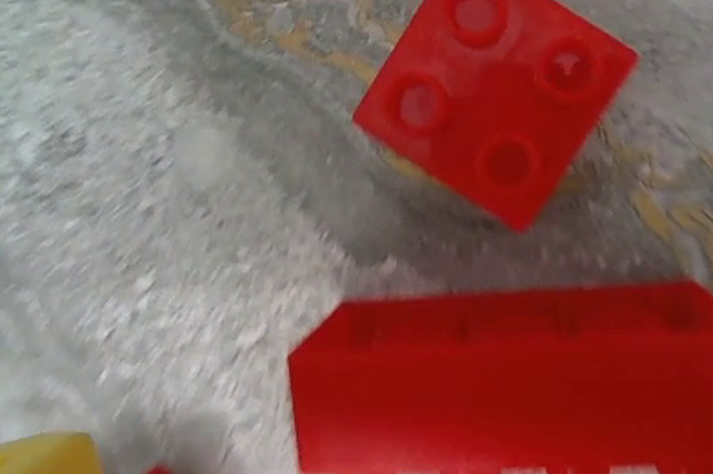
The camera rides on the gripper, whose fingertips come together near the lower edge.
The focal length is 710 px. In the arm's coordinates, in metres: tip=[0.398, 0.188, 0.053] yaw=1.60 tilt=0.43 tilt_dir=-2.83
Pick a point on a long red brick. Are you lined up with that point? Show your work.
Long red brick: at (522, 382)
Spot straight below the gripper: (454, 448)
Gap right in the picture ≈ 0.009 m
Gap up in the picture ≈ 0.009 m
Picture right, in the arm's axes = (cos(yaw), sin(yaw)) = (cos(1.60), sin(1.60)) = (-0.029, 1.000)
Picture up, in the arm's axes = (-sin(yaw), cos(yaw)) = (-1.000, -0.029)
Move = gap right · picture right + gap up · picture up = 0.009 · (-0.029, 1.000) + 0.009 · (-1.000, -0.029) = (-0.009, 0.009) m
Target = tip + move = (0.398, 0.188) + (-0.009, 0.009) = (0.389, 0.197) m
Length of the move = √((-0.009)² + 0.009²) = 0.013 m
Lined up (within 0.02 m)? 0.013 < 0.02, so yes
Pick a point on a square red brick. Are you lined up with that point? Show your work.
Square red brick: at (495, 86)
Spot straight below the gripper: (454, 448)
Gap right in the picture ≈ 0.006 m
Gap up in the picture ≈ 0.050 m
Picture right, in the arm's axes = (cos(yaw), sin(yaw)) = (cos(1.60), sin(1.60)) = (-0.029, 1.000)
Picture up, in the arm's axes = (-sin(yaw), cos(yaw)) = (-1.000, -0.029)
Move = gap right · picture right + gap up · picture up = 0.006 · (-0.029, 1.000) + 0.050 · (-1.000, -0.029) = (-0.050, 0.005) m
Target = tip + move = (0.398, 0.188) + (-0.050, 0.005) = (0.348, 0.193) m
Length of the move = √((-0.050)² + 0.005²) = 0.050 m
Lined up (within 0.02 m)? 0.050 ≥ 0.02, so no
